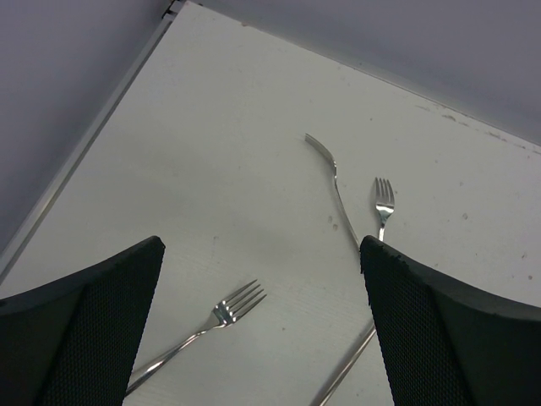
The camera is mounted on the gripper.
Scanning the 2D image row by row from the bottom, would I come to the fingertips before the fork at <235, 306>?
No.
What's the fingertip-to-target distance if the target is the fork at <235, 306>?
I estimate 22.0 centimetres.
